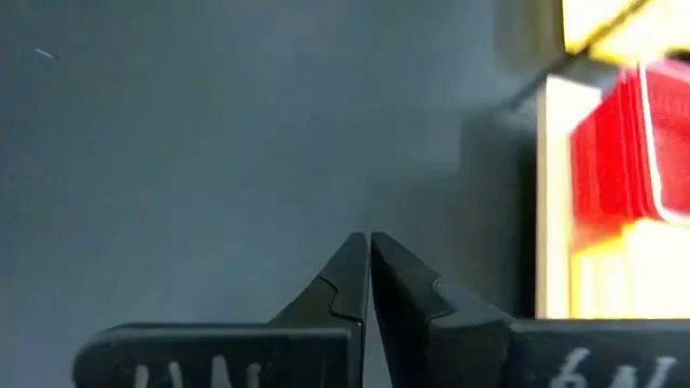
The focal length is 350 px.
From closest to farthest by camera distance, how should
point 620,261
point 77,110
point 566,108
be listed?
point 620,261
point 77,110
point 566,108

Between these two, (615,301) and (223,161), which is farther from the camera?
(223,161)

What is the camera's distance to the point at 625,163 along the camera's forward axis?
22.4 centimetres

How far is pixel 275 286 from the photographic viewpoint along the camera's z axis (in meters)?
0.257

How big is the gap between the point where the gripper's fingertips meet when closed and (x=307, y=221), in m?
0.169

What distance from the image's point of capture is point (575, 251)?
0.260 meters

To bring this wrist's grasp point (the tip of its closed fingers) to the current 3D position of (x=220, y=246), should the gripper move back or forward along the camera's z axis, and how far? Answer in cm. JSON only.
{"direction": "forward", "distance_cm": 14.7}

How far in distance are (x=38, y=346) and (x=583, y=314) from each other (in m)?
0.360

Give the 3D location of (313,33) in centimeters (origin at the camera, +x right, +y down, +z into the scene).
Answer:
(-2.9, -14.6, 31.6)

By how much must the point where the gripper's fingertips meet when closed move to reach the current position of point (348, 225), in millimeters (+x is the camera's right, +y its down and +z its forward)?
(-8, 6, 170)

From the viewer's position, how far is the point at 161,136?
0.878 feet

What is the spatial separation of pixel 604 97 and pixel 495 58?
4.79 inches

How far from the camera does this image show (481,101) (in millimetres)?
333

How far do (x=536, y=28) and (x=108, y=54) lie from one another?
0.408 m

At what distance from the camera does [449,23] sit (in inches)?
13.76

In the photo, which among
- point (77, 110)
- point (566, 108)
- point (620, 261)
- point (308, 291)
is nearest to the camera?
point (308, 291)

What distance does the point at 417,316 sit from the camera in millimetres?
62

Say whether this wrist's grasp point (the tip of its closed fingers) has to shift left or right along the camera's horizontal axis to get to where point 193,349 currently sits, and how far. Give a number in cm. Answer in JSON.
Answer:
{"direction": "left", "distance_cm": 2.5}

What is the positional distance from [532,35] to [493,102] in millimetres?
103

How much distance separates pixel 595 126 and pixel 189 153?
1.011 feet

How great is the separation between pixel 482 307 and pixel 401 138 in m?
0.256

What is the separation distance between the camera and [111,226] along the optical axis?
24.5 cm

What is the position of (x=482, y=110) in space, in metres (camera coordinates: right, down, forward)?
(0.130, -0.080, 0.331)

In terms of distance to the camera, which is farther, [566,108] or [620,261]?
[566,108]

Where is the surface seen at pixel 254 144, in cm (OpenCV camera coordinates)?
(-7.2, -4.0, 28.0)

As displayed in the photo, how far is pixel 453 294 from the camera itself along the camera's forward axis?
0.066 m
